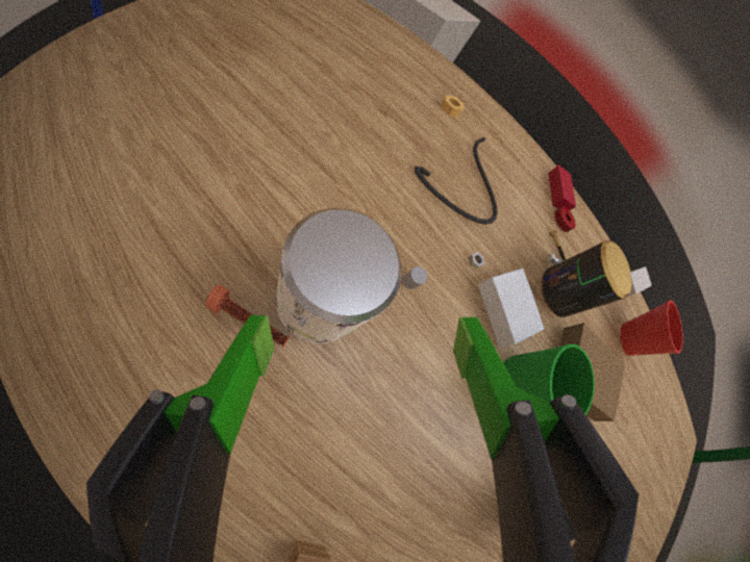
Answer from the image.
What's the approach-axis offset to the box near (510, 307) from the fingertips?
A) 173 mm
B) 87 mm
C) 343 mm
A)
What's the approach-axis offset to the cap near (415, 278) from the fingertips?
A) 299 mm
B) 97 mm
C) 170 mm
C)
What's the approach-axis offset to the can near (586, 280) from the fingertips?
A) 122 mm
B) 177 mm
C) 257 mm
B)
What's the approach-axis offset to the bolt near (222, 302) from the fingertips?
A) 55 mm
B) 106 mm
B)
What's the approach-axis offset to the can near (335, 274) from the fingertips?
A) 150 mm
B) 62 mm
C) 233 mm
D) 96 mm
B)
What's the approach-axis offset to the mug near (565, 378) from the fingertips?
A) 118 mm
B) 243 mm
A)
